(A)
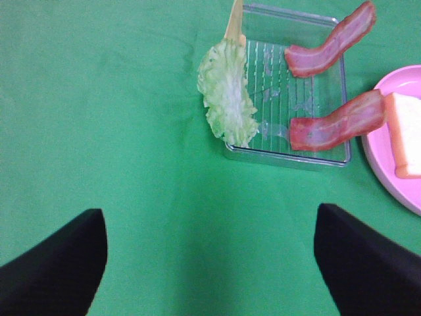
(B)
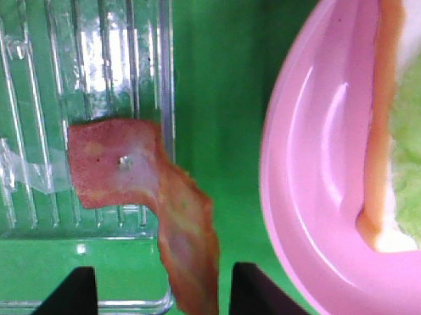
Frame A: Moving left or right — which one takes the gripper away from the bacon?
left
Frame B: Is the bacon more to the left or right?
left
